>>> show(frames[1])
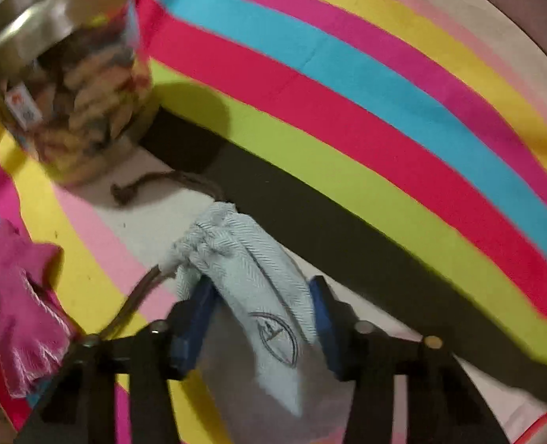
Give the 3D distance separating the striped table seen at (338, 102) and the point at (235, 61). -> Somewhere around 11.0 cm.
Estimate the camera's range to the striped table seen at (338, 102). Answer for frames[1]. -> Roughly 19.5 cm.
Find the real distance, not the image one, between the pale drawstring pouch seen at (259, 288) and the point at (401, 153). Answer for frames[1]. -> Somewhere around 15.6 cm.
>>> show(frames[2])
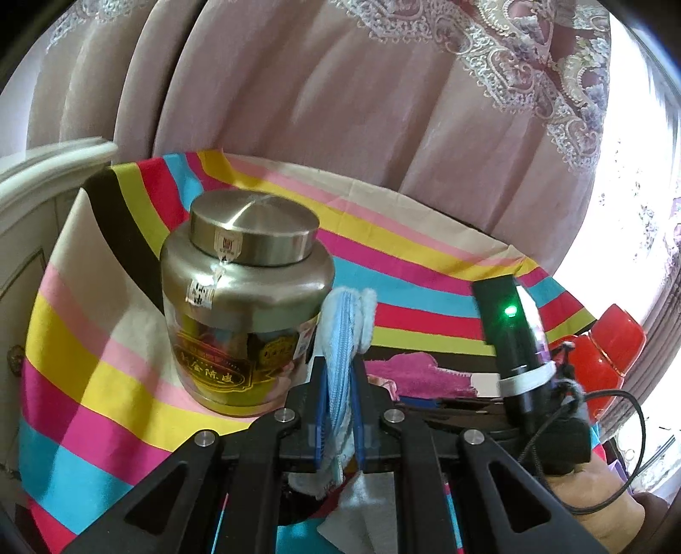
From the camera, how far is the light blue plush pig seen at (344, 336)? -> Roughly 11.9 cm.
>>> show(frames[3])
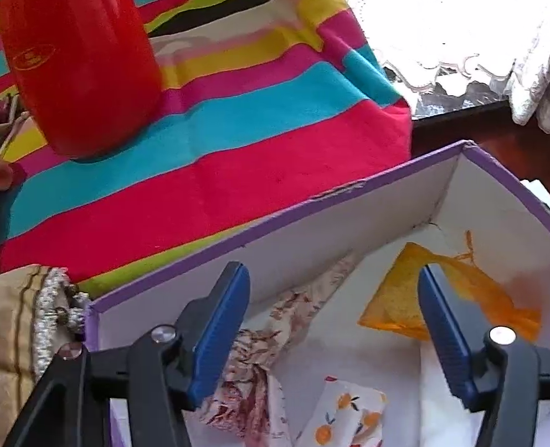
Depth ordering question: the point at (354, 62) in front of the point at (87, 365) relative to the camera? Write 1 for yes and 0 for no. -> 0
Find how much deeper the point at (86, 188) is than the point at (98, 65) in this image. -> Roughly 4.5 cm.
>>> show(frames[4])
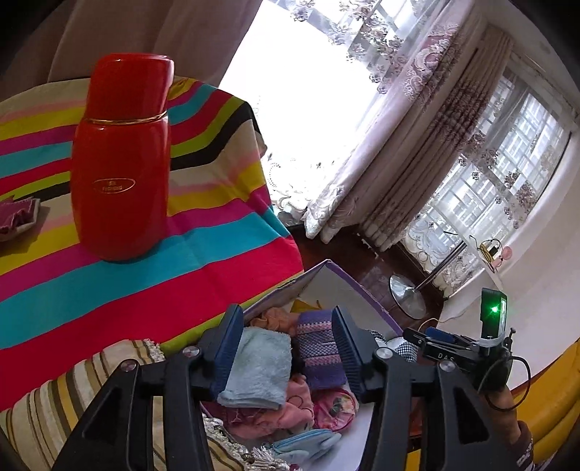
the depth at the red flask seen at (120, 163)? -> It's roughly 15.0 cm from the lens.
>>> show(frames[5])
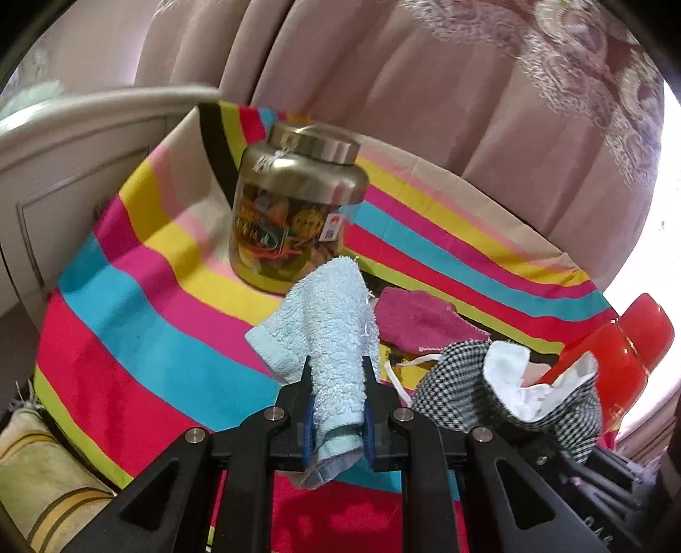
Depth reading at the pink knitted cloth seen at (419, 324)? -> 28.0 cm.
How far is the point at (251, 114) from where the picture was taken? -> Somewhere near 32.8 cm.
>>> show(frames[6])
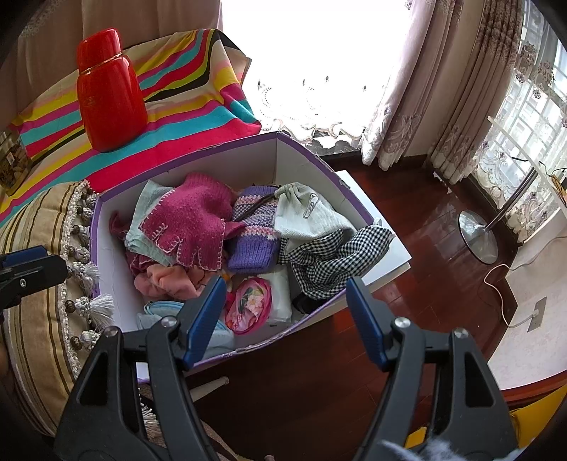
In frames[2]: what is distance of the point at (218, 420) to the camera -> Roughly 19.6 cm from the viewpoint.
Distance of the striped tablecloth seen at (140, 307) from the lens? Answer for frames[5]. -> It's about 18.5 cm away.
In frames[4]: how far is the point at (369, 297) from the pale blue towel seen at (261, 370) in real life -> 23.0 cm or so.
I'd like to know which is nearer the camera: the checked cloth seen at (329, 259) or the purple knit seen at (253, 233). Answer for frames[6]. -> The nearer one is the checked cloth.
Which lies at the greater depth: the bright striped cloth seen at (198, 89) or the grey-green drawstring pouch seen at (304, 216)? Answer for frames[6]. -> The farther one is the bright striped cloth.
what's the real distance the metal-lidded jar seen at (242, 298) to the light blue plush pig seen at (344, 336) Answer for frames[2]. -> It comes to 6.4 cm.
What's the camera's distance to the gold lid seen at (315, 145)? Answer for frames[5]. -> About 20.1 cm from the camera.
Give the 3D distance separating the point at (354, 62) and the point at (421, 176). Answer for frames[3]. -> It's about 13.0 cm.
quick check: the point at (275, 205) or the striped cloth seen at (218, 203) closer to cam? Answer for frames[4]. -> The striped cloth seen at (218, 203).
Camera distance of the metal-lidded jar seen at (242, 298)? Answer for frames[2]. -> The metal-lidded jar seen at (242, 298) sits about 14.3 cm away.
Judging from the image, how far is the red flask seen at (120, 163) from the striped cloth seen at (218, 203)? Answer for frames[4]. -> About 23.1 cm, straight-line.
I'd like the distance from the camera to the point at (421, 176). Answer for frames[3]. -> It's about 23.3 cm away.
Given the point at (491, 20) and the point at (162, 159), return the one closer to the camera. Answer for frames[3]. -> The point at (162, 159) sits closer.
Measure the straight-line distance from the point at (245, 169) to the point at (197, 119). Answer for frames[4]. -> I'd say 22.0 cm.
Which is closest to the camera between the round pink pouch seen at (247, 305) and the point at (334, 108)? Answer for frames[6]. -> The round pink pouch seen at (247, 305), I think.
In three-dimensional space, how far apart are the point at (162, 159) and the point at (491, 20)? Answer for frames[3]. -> About 106.6 cm.
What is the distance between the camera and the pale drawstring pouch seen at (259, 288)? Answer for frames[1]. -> Its depth is about 11.2 cm.
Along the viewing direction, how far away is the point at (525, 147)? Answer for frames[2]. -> About 41.8 cm from the camera.
